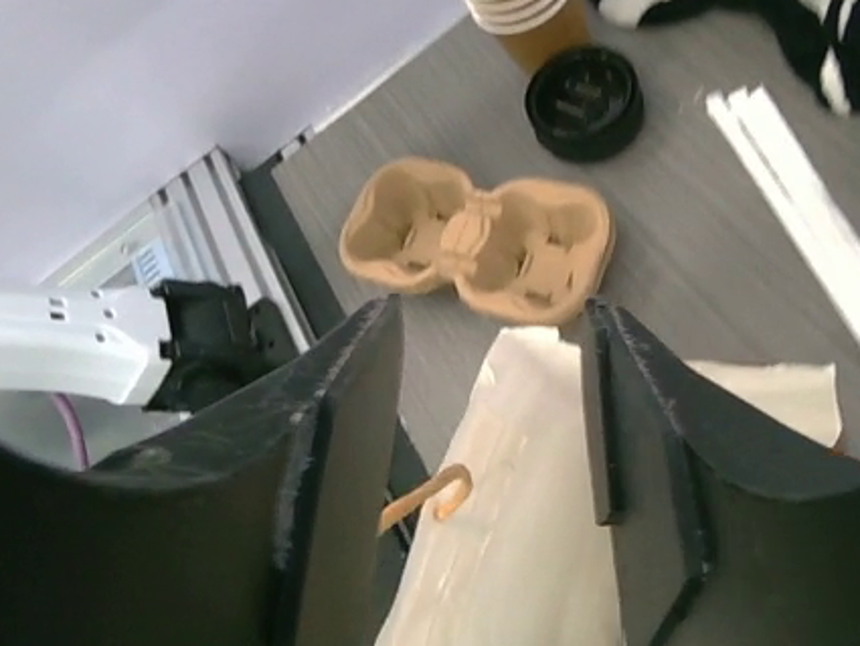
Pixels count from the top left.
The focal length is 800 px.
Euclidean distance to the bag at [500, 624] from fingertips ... 19.7 cm
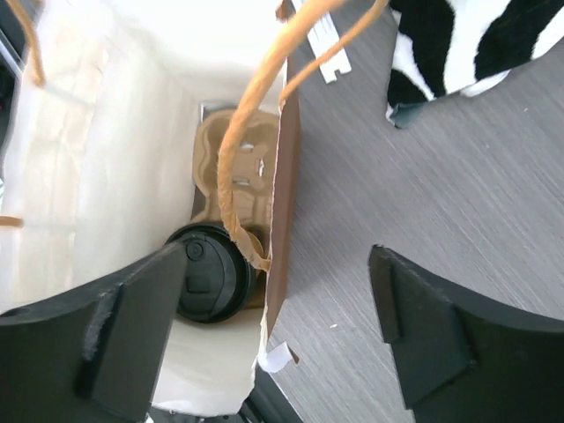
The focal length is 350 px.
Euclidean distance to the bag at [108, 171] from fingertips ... 15.1 cm
